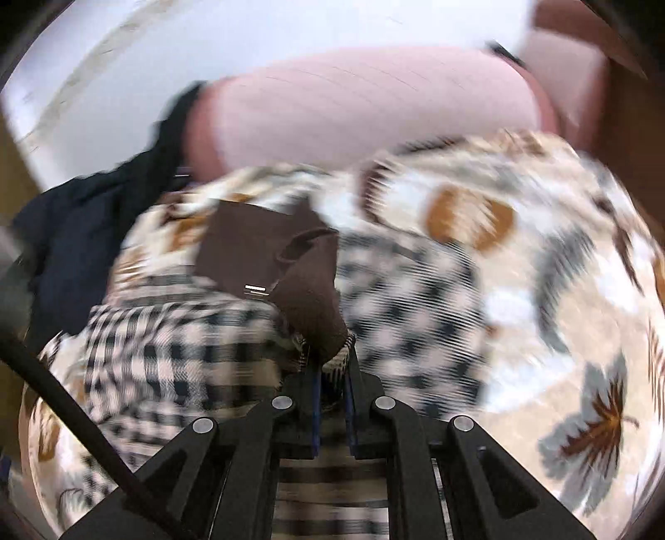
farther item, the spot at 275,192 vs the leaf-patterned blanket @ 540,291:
spot at 275,192
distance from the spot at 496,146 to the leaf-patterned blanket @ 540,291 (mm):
312
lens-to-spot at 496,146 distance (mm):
348
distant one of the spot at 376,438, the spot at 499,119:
spot at 499,119
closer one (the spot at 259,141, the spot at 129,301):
spot at 129,301
